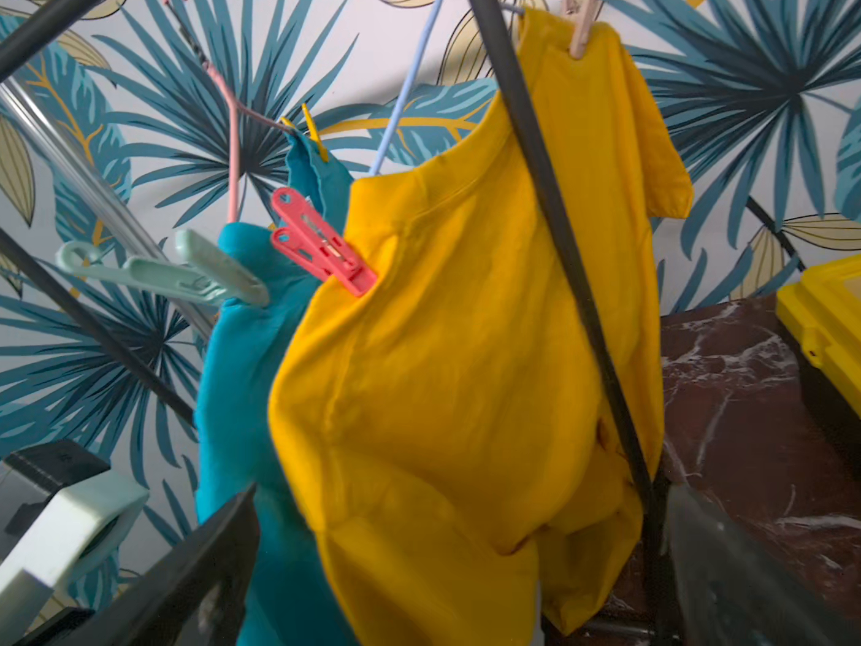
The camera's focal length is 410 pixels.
Give the two-axis move, ignoring depth, that centers the gripper on the red-pink clothespin at <306, 238>.
A) 6.5 centimeters left, 2.5 centimeters up
B) 6.5 centimeters right, 2.5 centimeters up
C) 6.5 centimeters right, 2.5 centimeters down
D) 6.5 centimeters left, 2.5 centimeters down
A)
Going 20 centimeters along the direction the fingers point: short of the red-pink clothespin at <306, 238> still?
A) No
B) Yes
A)
What's the left-right separation from the fingertips to the yellow t-shirt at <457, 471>?
0.4 centimeters left
How much does the wrist need to advance for the fingertips to be even with the yellow t-shirt?
A) 9.7 centimeters
B) 18.2 centimeters
C) 34.3 centimeters
A)
